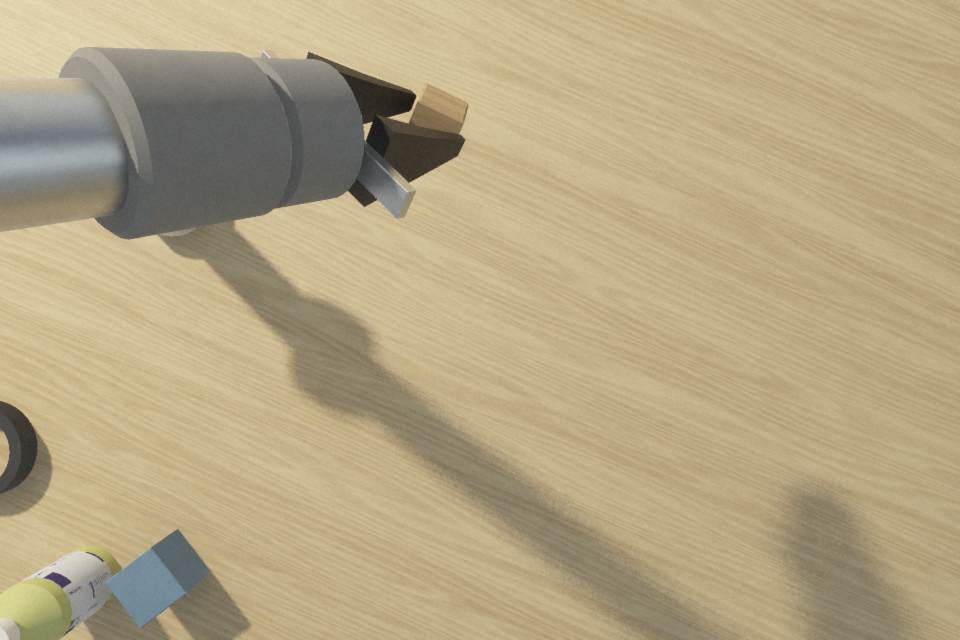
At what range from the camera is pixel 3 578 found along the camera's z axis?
0.672 m

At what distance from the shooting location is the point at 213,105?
0.220 metres

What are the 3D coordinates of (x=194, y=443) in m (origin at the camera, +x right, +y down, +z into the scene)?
(-0.299, 0.129, 0.672)

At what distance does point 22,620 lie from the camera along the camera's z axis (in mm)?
554

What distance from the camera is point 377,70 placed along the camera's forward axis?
26.40 inches

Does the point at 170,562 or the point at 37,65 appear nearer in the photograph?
the point at 170,562

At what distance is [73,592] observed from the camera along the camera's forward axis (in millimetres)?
599

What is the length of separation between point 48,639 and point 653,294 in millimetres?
654

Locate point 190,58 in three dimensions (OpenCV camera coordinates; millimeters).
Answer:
(-102, -92, 225)

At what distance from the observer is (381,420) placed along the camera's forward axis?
2.204 feet

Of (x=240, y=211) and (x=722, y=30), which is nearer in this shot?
(x=240, y=211)

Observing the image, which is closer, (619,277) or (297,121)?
(297,121)

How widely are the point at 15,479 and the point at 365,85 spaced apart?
1.977ft

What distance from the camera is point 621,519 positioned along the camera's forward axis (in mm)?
672

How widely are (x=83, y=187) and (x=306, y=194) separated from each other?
3.38 inches

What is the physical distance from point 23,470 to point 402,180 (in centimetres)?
61.6

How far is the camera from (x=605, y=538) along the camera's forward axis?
2.205 feet
